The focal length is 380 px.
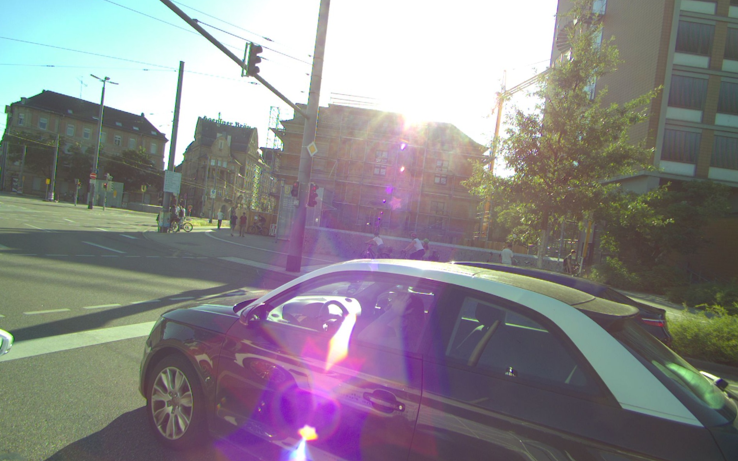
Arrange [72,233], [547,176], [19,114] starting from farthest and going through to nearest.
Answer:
1. [19,114]
2. [72,233]
3. [547,176]

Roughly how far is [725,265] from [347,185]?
2899 cm

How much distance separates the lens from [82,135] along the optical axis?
75963 mm

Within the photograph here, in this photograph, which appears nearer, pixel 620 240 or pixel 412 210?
pixel 620 240

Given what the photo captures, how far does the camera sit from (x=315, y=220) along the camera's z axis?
95.7ft

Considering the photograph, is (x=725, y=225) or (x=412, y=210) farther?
(x=412, y=210)

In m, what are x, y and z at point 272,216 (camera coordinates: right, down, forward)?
(-8.73, -1.23, 34.53)

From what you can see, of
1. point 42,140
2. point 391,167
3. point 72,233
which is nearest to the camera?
point 72,233

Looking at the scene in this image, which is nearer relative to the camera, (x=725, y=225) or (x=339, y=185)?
(x=725, y=225)

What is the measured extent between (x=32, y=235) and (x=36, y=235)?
0.41 feet

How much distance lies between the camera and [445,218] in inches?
1502

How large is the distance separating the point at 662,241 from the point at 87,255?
27638mm

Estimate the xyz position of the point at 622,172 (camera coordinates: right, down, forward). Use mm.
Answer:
(6308, -1372, 9473)

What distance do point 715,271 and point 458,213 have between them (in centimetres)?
1969

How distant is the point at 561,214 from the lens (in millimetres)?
8729

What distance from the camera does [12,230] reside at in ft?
49.7

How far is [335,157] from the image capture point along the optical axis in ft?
126

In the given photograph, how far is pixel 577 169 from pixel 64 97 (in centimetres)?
9705

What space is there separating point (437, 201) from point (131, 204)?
5666 centimetres

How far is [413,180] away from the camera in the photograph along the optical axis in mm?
38275

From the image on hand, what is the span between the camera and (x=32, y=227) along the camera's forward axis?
16896 mm

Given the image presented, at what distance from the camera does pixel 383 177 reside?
1478 inches

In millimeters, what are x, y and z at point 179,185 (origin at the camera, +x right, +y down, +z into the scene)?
(-12090, -2768, 24553)
